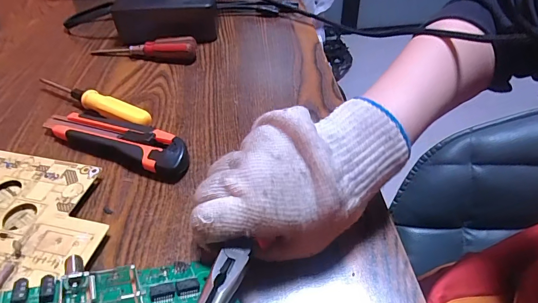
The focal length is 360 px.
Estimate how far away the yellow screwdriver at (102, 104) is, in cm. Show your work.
Edge pixels: (40, 80), (151, 122)
Real size across the line of sight ≈ 12.3 cm
Apparent size = √((151 − 40)² + (122 − 80)²) = 119 px
Depth = focal length × real size / apparent size = 360 × 12.3 / 119 = 37.2 cm
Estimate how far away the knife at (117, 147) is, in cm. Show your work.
Edge pixels: (53, 115), (189, 166)
Real size across the line of sight ≈ 13.4 cm
Apparent size = √((189 − 53)² + (166 − 115)²) = 145 px
Depth = focal length × real size / apparent size = 360 × 13.4 / 145 = 33.3 cm
